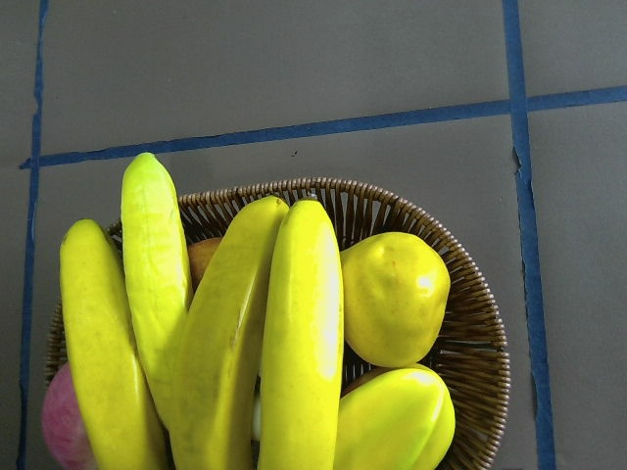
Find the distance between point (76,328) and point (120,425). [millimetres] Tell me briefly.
Point (120,425) lies at a distance from point (76,328) of about 60 mm.
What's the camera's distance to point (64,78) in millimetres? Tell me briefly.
From the lens, point (64,78) is about 407 mm away.
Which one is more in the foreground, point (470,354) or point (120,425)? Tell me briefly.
In the comparison between point (470,354) and point (120,425), the closer to the camera is point (120,425).
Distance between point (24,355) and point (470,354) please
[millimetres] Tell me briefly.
The real-world distance between point (24,355) and point (470,354) is approximately 365 mm.
